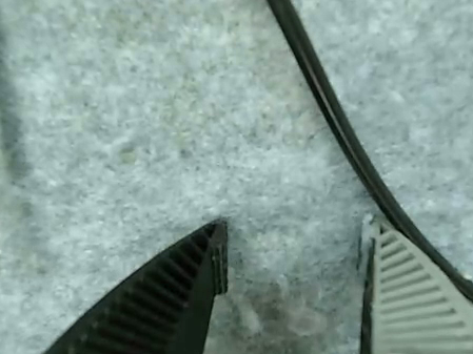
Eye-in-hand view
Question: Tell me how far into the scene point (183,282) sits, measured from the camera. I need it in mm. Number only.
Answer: 102

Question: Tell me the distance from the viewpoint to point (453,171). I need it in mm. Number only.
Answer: 113

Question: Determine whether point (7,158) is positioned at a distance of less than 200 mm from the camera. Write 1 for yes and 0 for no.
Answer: 1

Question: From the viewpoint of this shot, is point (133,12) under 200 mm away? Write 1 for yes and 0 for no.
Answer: 1

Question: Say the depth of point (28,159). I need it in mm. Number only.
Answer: 117

